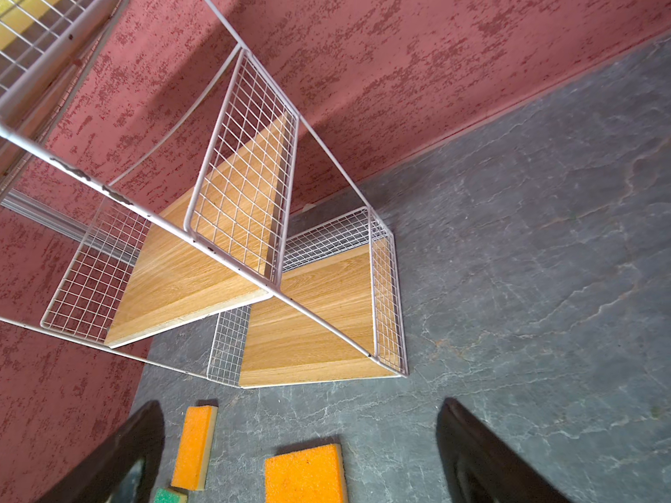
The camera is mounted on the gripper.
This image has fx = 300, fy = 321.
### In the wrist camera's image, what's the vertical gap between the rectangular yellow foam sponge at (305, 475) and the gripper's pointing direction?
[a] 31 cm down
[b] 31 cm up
[a] 31 cm down

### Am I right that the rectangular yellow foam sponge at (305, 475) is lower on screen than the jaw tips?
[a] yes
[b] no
[a] yes

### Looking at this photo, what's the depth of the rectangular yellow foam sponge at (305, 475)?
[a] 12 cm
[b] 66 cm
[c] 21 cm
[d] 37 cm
[d] 37 cm

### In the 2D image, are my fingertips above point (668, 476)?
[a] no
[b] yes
[b] yes

